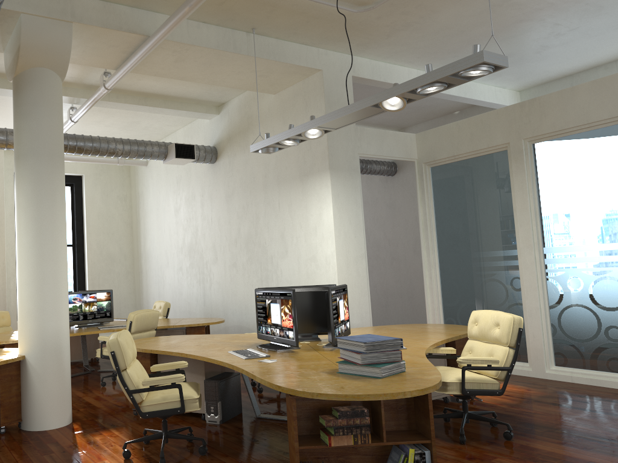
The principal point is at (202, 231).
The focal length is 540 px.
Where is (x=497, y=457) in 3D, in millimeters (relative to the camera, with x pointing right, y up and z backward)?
(2185, -1675, -3956)

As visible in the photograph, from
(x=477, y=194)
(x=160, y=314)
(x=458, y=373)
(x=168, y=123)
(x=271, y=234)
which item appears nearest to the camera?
(x=458, y=373)

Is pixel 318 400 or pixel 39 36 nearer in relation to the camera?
pixel 318 400

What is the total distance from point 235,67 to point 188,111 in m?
2.38

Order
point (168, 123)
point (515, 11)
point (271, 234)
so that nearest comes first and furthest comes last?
point (515, 11) < point (271, 234) < point (168, 123)

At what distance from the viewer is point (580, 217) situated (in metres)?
6.19

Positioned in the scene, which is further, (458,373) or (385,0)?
(385,0)

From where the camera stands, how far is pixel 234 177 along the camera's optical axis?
913 cm

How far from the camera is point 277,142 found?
596 cm

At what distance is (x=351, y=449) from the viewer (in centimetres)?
351

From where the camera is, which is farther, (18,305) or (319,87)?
(319,87)

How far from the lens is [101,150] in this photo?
28.1 feet

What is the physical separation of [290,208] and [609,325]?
399 cm

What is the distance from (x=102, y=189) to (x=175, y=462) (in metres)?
9.31

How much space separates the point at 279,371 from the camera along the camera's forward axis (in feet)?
12.6

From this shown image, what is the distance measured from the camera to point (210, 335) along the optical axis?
632 cm

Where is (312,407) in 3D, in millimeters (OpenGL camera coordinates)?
(728, -1161, -3533)

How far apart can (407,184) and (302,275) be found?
5.37m

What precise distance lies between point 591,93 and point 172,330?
6.10 m

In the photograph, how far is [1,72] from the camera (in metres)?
7.53

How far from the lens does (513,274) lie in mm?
6856

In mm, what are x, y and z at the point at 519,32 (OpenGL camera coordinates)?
(4203, 2630, -7077)

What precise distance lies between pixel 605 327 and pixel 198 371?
4.58m
